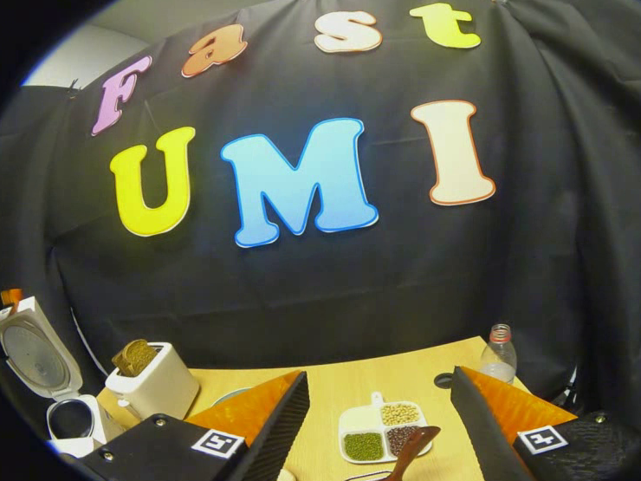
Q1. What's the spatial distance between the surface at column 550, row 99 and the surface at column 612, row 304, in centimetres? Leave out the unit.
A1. 64.5

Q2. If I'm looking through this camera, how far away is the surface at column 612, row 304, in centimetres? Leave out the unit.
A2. 35.0

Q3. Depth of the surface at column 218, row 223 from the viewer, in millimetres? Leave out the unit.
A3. 689

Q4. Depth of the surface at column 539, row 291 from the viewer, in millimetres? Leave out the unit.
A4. 541

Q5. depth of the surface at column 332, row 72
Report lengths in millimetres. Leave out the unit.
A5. 609

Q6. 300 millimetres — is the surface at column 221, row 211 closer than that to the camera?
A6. No

